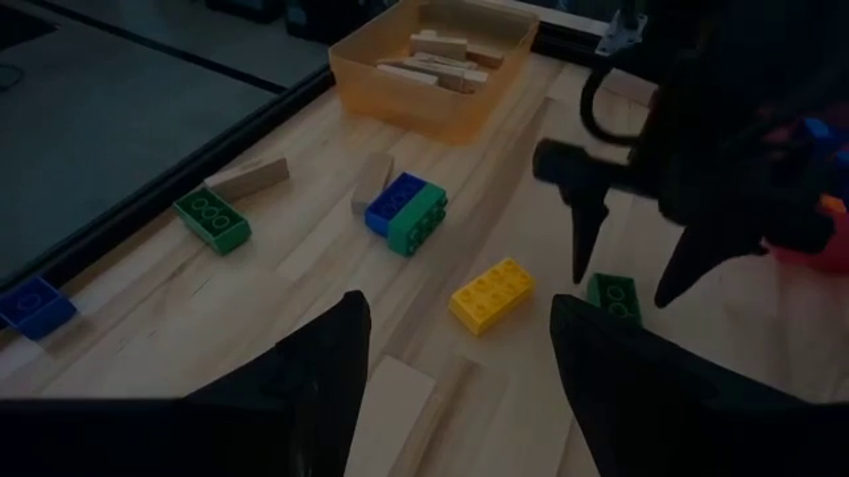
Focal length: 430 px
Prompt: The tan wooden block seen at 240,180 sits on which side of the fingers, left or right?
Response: left

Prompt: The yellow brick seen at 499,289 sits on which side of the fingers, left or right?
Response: right

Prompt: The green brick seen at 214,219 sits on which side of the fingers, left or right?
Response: left

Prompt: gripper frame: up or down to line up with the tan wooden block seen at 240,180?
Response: down

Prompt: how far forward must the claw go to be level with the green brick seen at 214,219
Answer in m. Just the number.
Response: 0.250

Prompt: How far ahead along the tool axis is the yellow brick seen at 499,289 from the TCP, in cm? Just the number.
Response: 20.5

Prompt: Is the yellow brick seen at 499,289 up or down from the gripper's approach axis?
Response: down

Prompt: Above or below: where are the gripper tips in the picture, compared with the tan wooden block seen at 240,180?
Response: below

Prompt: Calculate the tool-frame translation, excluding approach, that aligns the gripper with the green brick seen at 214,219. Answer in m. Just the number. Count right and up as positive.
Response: (-0.192, -0.050)

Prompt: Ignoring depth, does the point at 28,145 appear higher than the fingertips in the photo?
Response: yes

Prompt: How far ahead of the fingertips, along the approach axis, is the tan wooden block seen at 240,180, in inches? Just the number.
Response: 11.7

